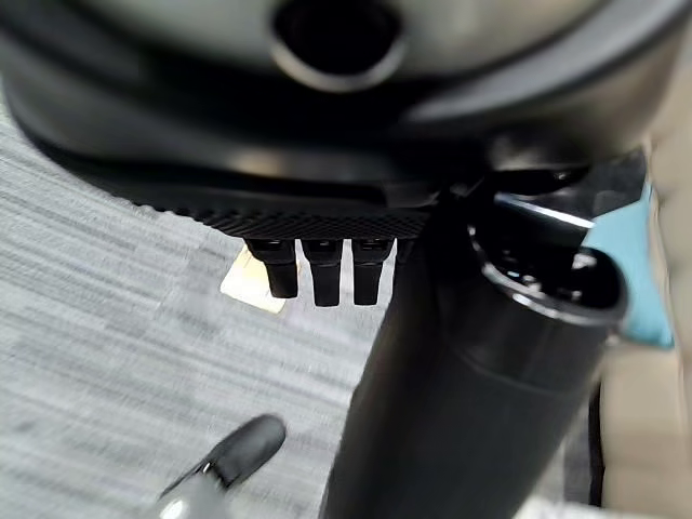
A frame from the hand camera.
> nearer the camera? the spot at pixel [40, 311] or the spot at pixel [270, 275]
the spot at pixel [270, 275]
> Ranking the spot at pixel [193, 306] and the spot at pixel [541, 167] by distance from the camera, which comes out farther?
the spot at pixel [193, 306]
> Tell me the distance from the viewpoint to the spot at pixel [91, 170]. Measure in centimetres.
5.9 cm
> the depth at the spot at pixel [165, 52]? Measure in centimetres.
4.3 cm
